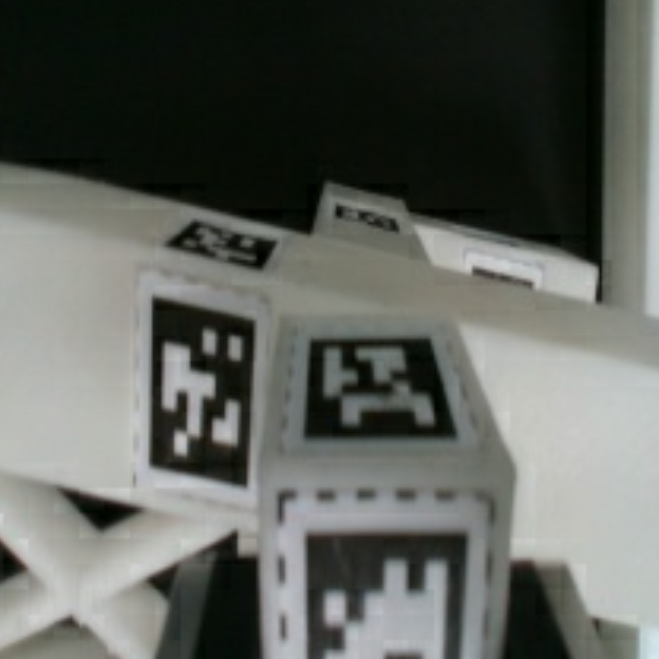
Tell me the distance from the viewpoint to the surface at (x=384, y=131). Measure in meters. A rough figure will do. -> Roughly 0.19 meters.
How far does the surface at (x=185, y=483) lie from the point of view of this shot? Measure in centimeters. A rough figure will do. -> It's roughly 10 centimeters from the lens.
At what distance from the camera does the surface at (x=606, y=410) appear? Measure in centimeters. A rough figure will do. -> Close to 10 centimeters.
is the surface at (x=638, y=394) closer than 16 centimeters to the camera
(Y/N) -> Y.
